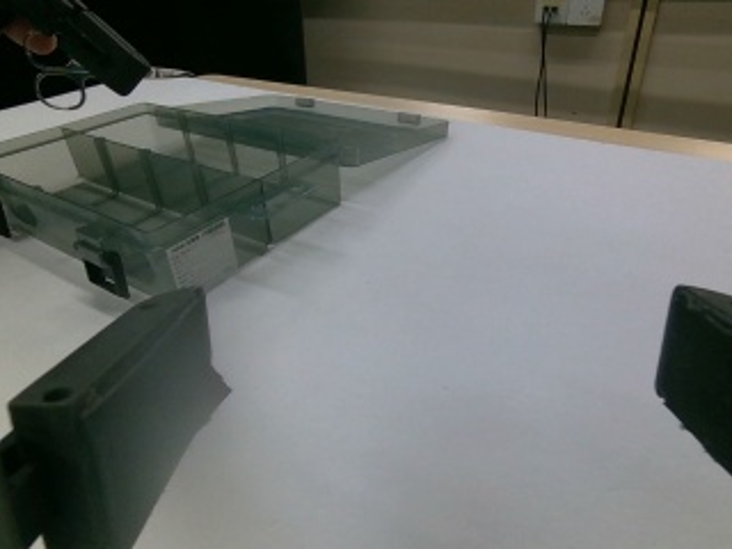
Pulling the compartmented tray at <163, 191> to centre it in the picture: is the trailing edge its right or left side? -> Left.
Pushed sideways the short way to the frame's border, which border does the compartmented tray at <163, 191> hit, right or left? -> Left.
